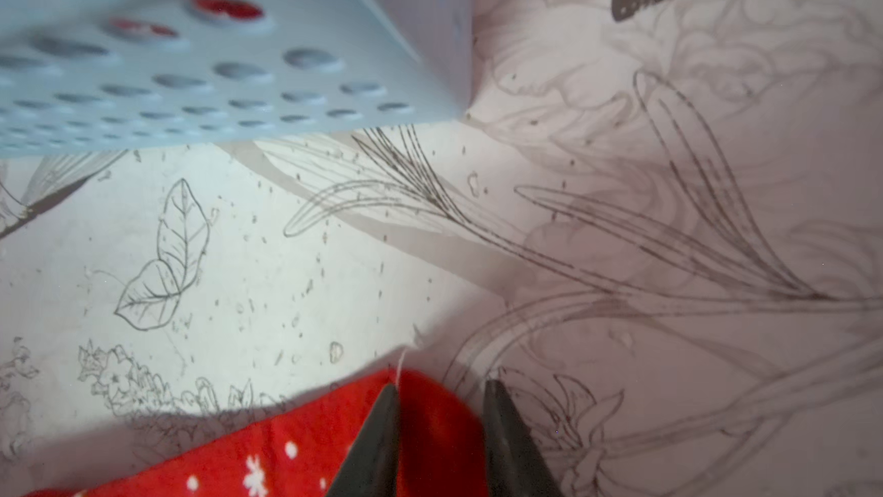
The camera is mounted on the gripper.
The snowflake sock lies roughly 2.7 inches from the fingertips.
